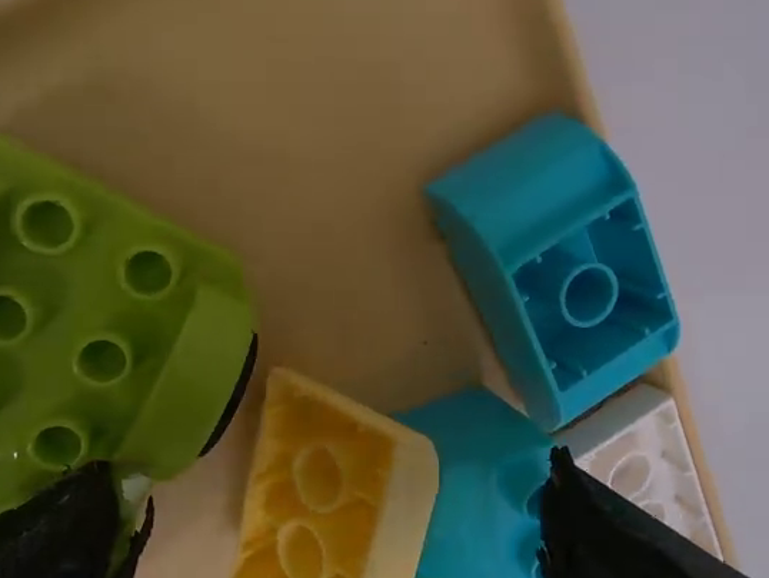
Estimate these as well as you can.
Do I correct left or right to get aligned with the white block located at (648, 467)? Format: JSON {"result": "right"}
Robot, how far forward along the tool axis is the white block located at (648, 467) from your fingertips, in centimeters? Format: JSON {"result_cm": 3.6}
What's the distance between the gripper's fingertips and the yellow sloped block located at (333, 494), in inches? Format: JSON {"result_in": 0.5}
